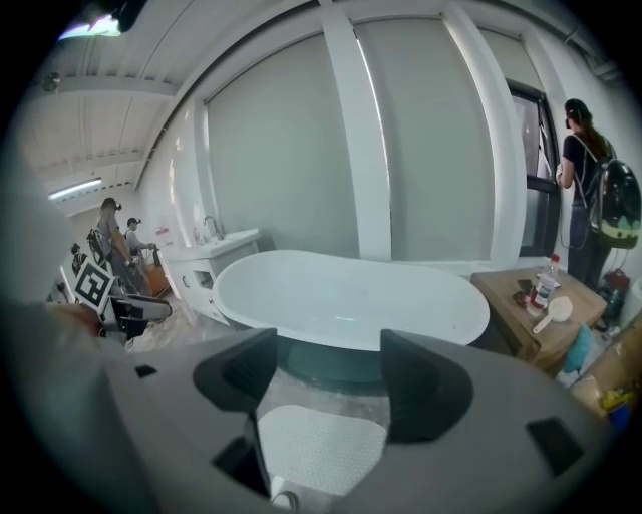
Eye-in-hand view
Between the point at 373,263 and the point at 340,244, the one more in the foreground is the point at 373,263.
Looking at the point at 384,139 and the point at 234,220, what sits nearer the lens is the point at 384,139.
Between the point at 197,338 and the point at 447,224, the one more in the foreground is the point at 447,224.
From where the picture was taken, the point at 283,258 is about 105 cm away.
